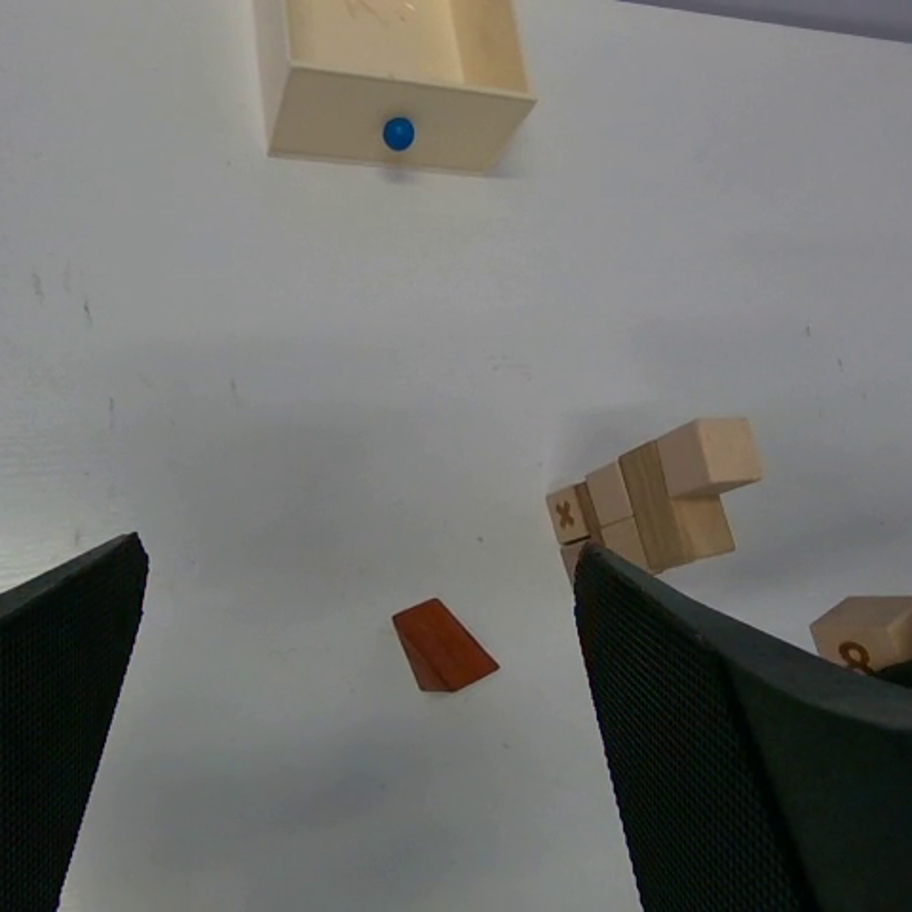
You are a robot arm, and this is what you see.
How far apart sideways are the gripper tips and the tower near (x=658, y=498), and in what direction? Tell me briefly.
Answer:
Close to 13.6 cm to the right.
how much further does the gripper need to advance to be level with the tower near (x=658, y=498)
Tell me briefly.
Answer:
13.4 cm forward.
